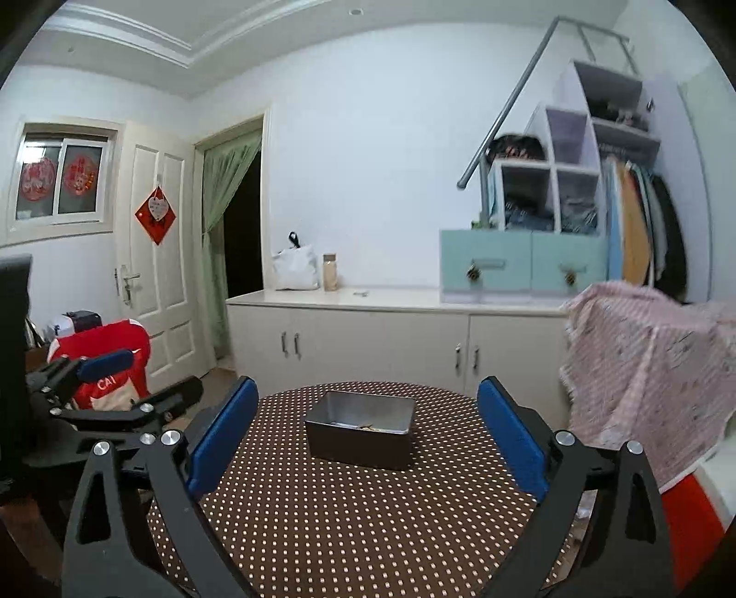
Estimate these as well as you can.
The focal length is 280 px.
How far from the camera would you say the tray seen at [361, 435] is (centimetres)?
33.4 centimetres

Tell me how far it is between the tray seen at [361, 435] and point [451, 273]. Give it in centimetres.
86.4 centimetres

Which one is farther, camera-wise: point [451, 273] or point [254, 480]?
Point [451, 273]

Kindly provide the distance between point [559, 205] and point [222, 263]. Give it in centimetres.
260.9 centimetres

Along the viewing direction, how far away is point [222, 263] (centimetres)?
242.8 centimetres

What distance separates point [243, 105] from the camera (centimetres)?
166.5 centimetres

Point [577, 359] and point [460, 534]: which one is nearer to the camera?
Point [460, 534]

